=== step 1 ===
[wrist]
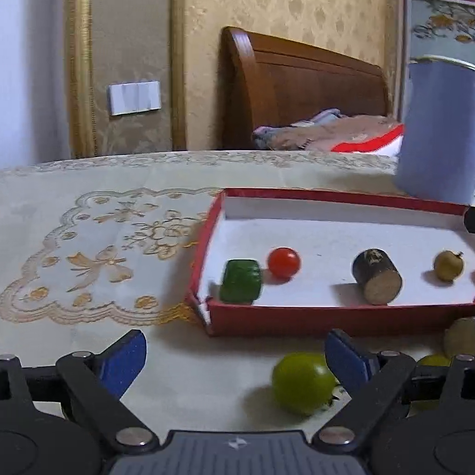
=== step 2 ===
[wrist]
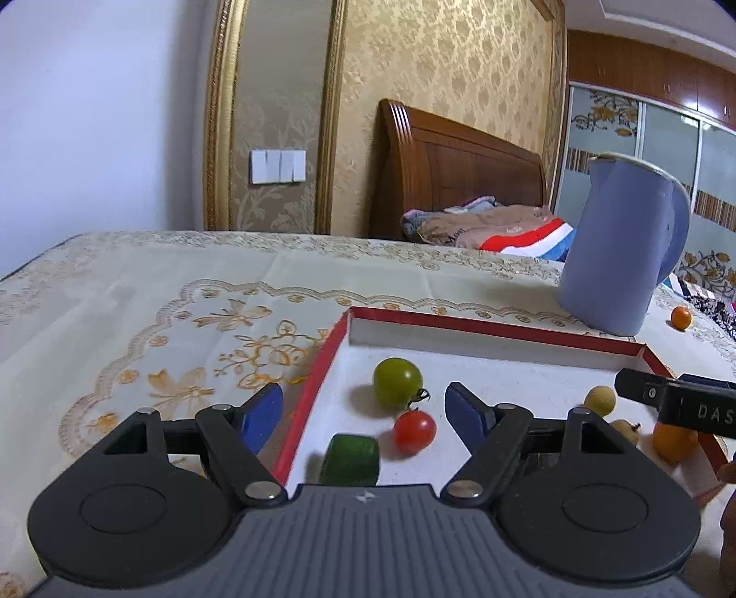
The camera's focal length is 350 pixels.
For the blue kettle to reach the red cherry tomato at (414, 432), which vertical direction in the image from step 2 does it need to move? down
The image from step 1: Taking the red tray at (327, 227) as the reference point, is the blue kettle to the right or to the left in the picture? right
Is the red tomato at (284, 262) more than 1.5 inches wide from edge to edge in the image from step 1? No.
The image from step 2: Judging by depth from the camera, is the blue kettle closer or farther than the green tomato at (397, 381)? farther
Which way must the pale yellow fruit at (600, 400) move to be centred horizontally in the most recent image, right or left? left
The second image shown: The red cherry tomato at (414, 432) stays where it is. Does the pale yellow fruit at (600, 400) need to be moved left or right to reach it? left
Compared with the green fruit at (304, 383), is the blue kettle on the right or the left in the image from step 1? right
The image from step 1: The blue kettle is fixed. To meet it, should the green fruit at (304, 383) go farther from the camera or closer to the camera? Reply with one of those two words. farther
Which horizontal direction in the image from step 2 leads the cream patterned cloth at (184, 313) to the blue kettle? right
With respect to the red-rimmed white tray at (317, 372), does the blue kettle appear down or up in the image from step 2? up
